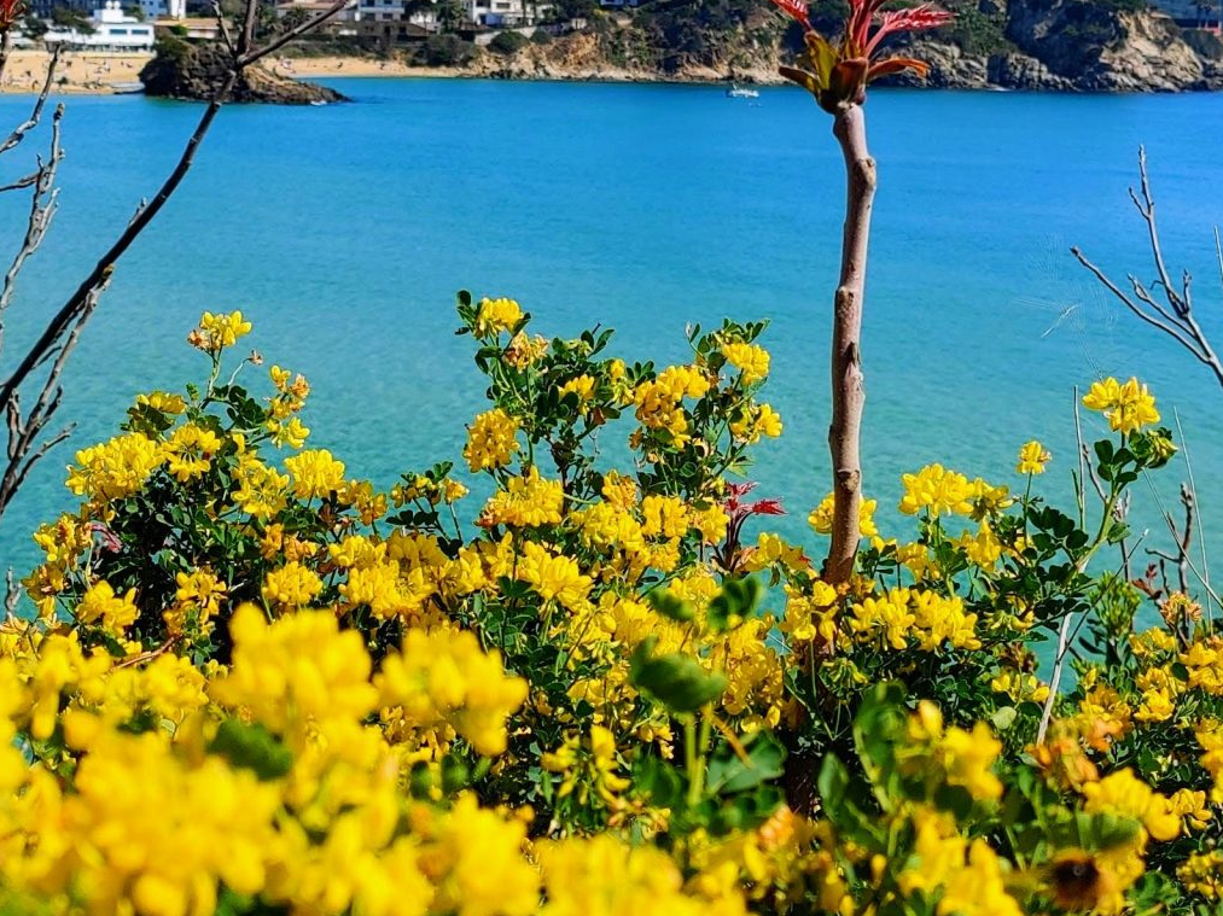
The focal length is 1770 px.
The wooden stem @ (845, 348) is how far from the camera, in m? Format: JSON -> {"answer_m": 1.157}
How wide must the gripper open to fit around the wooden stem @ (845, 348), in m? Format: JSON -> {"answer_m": 0.016}
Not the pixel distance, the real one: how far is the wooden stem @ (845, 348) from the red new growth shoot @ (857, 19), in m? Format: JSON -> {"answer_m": 0.212}
